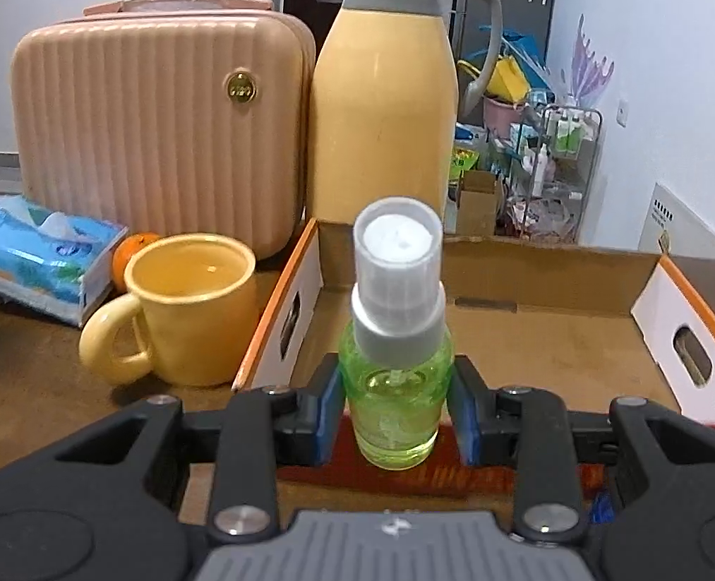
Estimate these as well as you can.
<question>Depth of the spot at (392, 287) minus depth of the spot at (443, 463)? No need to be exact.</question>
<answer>approximately -17 centimeters</answer>
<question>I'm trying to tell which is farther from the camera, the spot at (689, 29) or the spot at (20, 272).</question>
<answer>the spot at (689, 29)</answer>
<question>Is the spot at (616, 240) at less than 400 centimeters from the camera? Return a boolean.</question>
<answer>true</answer>
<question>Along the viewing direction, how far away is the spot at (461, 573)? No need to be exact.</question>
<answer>approximately 5 centimeters</answer>
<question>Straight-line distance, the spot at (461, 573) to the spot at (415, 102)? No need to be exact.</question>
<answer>approximately 42 centimeters</answer>
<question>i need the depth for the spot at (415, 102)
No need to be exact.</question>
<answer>approximately 42 centimeters</answer>
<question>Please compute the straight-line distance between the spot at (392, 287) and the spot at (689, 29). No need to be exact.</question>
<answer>approximately 158 centimeters</answer>
